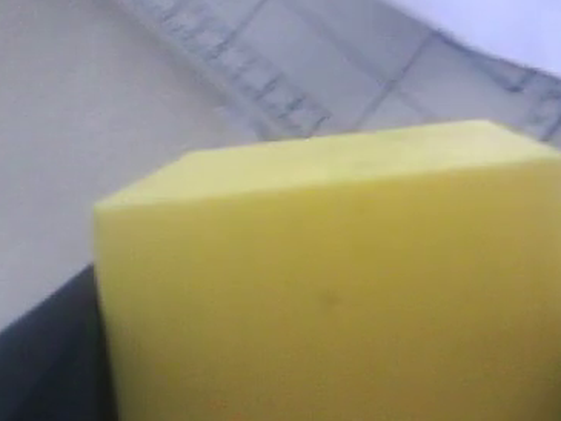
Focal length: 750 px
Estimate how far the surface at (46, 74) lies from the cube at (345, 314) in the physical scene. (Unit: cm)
Approximately 21.6 cm
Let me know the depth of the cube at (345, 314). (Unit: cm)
Approximately 10.0 cm
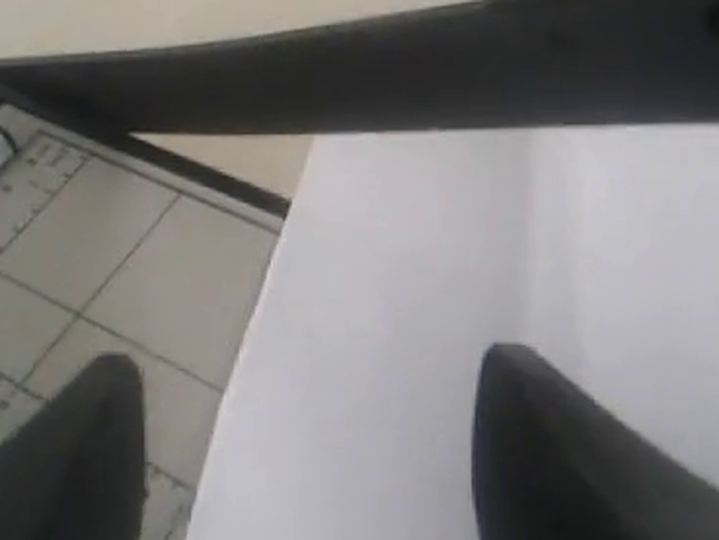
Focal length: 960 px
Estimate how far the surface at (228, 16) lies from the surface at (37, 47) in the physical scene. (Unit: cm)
Approximately 7.0 cm
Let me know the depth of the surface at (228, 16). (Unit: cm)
Approximately 32.5 cm
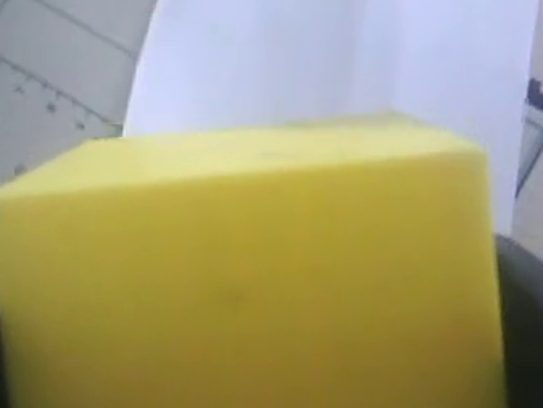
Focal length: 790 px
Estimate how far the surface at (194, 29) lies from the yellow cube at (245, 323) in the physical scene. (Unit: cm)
Approximately 13.7 cm
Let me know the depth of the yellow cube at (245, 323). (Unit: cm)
Approximately 9.8 cm
